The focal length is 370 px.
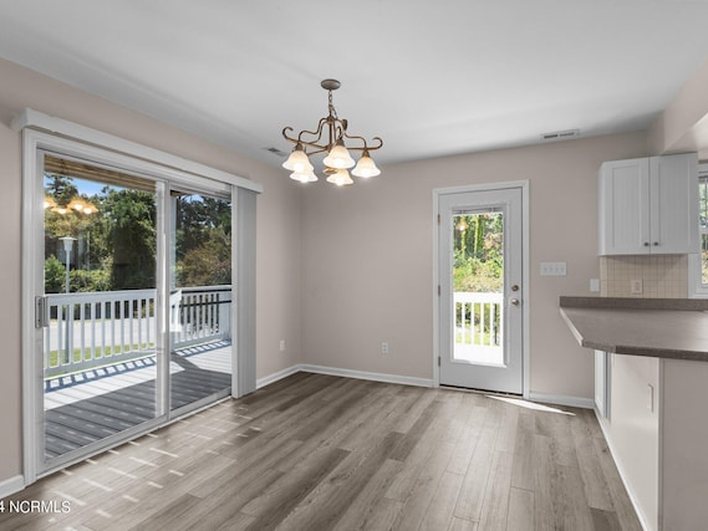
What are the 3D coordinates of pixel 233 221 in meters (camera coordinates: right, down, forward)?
(-1.24, -0.45, 3.84)

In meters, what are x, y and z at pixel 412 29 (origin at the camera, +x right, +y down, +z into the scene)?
(0.31, -1.24, 1.95)

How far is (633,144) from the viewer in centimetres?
333

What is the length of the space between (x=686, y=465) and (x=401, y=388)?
9.06ft

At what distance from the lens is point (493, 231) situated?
12.8ft

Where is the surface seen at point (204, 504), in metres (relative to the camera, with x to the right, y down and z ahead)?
(-0.83, 1.33, 2.08)

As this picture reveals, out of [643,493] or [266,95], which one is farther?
[266,95]

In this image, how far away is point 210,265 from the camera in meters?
3.69

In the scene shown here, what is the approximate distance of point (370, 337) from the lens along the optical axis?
4.49 meters

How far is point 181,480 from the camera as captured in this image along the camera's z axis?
7.58 ft

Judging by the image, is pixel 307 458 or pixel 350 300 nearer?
pixel 307 458

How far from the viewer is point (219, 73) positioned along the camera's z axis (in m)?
2.39

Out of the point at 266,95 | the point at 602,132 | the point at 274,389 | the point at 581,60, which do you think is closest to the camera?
the point at 581,60

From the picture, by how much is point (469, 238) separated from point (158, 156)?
3045 mm

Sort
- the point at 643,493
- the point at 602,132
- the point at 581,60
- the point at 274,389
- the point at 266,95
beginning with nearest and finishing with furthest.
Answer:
the point at 643,493 → the point at 581,60 → the point at 266,95 → the point at 602,132 → the point at 274,389

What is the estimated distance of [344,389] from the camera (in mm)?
4075

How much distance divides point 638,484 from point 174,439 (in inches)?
120

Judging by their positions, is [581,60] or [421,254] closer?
[581,60]

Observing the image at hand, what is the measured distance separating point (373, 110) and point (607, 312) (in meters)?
2.40

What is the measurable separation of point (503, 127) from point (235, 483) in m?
3.39

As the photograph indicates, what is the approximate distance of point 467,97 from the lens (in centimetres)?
271

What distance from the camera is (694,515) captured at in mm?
1524

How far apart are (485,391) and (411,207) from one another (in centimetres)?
216
